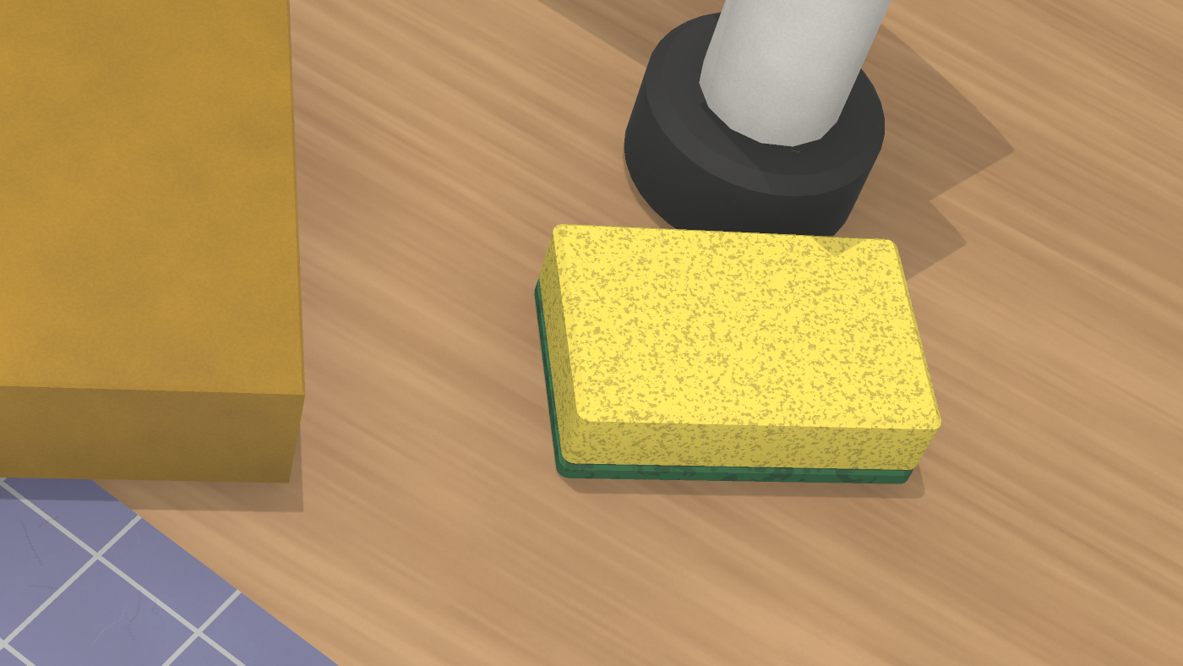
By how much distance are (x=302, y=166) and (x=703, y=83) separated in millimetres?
114

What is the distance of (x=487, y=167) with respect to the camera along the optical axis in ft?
1.991

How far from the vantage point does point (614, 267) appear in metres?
0.556

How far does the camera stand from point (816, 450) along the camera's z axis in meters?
0.551

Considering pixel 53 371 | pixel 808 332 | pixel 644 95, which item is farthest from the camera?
pixel 644 95

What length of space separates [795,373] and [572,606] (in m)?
0.083

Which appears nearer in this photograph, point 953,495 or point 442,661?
point 442,661

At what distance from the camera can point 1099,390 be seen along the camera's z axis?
60.6 cm

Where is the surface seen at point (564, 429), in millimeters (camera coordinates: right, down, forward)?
(-7, 25, 542)

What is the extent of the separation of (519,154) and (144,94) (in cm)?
11.8

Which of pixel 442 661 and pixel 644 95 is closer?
pixel 442 661

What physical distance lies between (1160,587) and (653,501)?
0.139 m

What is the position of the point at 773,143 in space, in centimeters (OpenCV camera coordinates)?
(5.0, -5.2, 58.7)

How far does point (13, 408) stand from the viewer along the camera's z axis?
0.488 m

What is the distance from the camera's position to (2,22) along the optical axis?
544 millimetres

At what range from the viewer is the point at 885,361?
0.557 m

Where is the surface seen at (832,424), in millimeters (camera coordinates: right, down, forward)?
(61, 23, 543)

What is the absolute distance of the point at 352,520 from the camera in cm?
52.8

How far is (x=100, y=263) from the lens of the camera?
1.658 feet

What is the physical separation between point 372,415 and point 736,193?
0.387ft

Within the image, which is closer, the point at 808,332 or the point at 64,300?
the point at 64,300

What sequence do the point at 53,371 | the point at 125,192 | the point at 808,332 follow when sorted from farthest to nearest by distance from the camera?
the point at 808,332
the point at 125,192
the point at 53,371

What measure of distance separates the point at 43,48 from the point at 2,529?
0.125 m
